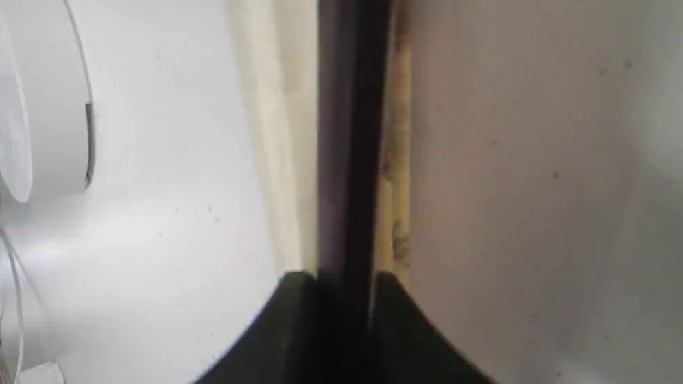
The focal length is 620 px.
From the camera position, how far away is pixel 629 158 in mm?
98

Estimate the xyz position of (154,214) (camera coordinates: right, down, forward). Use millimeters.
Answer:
(-84, 10, 279)

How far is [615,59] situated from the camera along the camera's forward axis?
95 millimetres

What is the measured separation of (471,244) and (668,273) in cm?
3.9

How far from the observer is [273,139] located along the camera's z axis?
185 millimetres

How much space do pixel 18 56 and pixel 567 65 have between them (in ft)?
0.89

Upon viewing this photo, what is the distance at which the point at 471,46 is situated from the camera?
0.12 metres

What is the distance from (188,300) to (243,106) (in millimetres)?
112

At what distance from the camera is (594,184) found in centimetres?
10.4

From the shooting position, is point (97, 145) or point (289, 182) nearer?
point (289, 182)

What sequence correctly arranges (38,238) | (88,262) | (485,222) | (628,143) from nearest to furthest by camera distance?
(628,143) → (485,222) → (88,262) → (38,238)

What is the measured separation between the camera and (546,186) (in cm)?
11.1

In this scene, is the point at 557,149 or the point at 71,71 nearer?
the point at 557,149

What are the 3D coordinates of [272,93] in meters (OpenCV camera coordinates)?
(-0.020, -0.029, 0.180)

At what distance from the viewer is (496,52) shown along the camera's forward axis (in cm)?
11.1

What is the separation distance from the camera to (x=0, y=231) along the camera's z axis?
663 millimetres

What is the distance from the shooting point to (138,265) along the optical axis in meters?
0.31

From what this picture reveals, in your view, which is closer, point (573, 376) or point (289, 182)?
point (573, 376)

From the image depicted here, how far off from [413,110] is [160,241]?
0.594 ft

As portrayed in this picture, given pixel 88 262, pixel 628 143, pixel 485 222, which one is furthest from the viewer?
pixel 88 262

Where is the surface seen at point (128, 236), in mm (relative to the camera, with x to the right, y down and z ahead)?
(-108, 23, 316)

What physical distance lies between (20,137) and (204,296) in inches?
5.68
